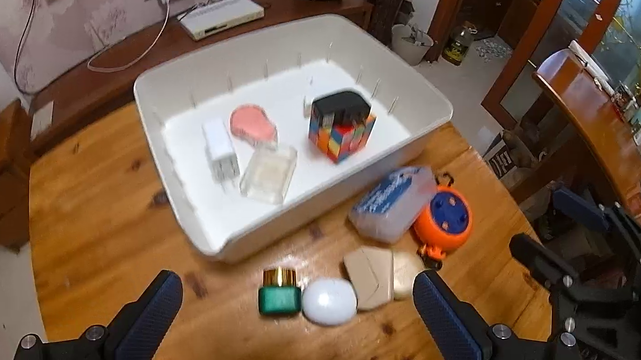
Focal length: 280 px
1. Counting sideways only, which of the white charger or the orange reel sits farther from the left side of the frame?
the orange reel
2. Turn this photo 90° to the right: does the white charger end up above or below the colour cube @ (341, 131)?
above
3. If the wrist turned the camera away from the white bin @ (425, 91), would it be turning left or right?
left
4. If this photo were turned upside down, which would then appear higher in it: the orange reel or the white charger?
the orange reel
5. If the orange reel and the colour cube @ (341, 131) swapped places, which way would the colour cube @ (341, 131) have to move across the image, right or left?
right
